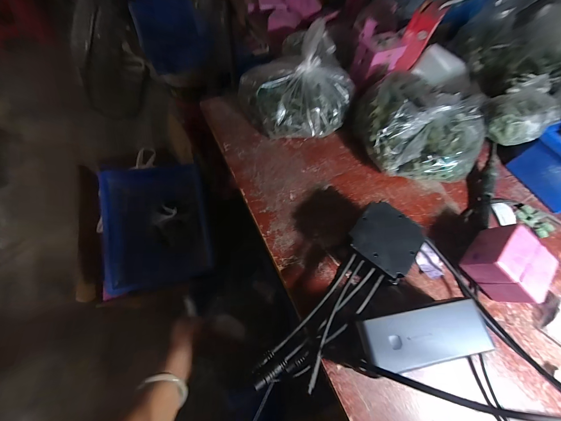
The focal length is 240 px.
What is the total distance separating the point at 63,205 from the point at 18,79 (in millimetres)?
881

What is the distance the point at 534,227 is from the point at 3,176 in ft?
6.318

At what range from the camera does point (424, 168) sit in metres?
0.343

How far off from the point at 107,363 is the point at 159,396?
727 mm

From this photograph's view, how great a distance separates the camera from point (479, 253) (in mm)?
286

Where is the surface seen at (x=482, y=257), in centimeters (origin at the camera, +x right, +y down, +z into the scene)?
(23.7, 5.5, 27.9)

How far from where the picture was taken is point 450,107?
34.4cm

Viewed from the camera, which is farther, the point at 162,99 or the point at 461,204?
the point at 162,99

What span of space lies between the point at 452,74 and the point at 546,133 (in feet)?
0.658

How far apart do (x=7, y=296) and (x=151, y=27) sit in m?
1.255

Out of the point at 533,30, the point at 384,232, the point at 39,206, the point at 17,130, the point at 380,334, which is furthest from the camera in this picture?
the point at 17,130

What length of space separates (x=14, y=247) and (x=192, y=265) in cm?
88.7

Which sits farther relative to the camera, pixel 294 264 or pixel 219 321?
pixel 219 321

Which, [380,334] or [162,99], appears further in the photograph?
[162,99]

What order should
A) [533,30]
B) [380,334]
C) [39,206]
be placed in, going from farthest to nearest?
[39,206]
[533,30]
[380,334]

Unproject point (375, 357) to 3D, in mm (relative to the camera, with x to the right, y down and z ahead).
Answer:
(85, 131, 212)

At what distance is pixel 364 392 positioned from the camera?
244 millimetres

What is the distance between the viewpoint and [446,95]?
361 mm

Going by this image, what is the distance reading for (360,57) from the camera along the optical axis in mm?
416

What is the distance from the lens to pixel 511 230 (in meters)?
0.279

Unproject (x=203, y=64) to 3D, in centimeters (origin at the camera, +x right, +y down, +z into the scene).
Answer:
(-37.2, -70.1, 114.9)

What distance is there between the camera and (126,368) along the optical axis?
84.2cm

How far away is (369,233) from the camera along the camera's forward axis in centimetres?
27.0
